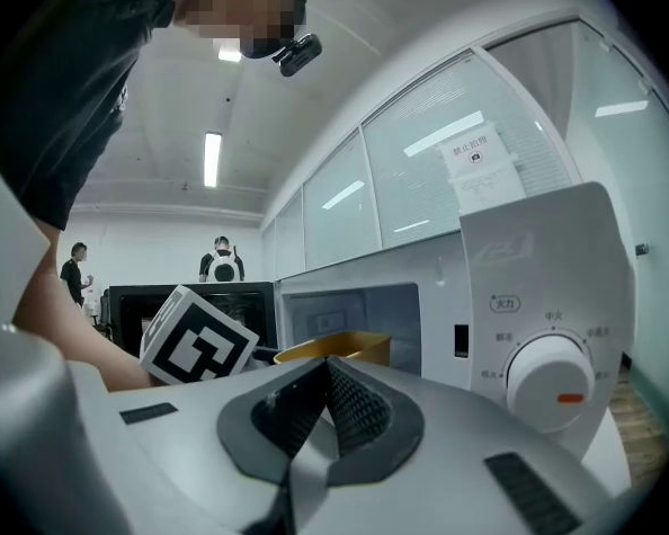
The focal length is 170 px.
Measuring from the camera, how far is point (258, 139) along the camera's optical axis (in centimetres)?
236.3

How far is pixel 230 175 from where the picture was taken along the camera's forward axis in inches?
118.59

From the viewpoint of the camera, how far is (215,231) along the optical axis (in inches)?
125.66

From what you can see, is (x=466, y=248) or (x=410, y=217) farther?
(x=410, y=217)

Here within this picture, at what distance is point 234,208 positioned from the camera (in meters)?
3.371

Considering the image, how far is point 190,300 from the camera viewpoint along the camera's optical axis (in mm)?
95

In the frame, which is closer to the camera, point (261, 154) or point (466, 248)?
point (466, 248)

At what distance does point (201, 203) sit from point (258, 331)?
404.9cm

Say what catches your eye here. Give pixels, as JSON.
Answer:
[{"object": "control dial", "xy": [549, 383]}]

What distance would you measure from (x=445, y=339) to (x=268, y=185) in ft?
13.348

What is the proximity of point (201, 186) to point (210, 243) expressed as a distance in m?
1.183

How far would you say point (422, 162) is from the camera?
849 millimetres

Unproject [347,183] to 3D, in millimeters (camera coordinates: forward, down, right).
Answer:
(1384, -726, 114)

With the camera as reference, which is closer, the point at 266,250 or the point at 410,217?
the point at 410,217

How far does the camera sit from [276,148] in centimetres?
262.2

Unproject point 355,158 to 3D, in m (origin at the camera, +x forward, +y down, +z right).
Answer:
(1.305, -0.923, 0.180)

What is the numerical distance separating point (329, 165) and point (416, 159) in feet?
3.275

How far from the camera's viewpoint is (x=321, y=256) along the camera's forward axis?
65.83 inches
